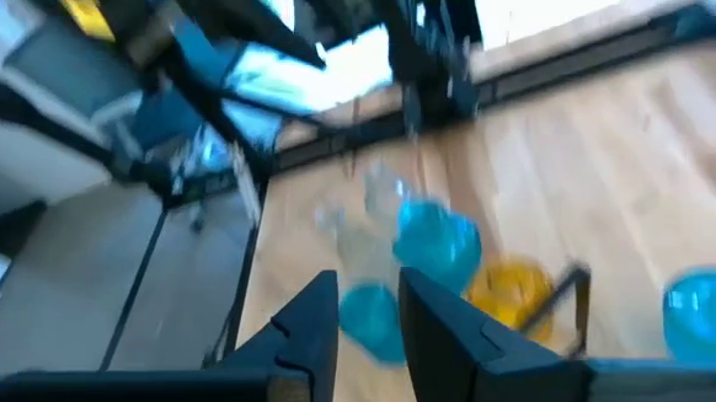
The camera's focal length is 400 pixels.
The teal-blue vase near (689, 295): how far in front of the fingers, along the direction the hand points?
17.9 cm
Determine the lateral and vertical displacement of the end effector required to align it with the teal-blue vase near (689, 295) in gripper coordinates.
Right by 27.6 cm and down by 11.4 cm
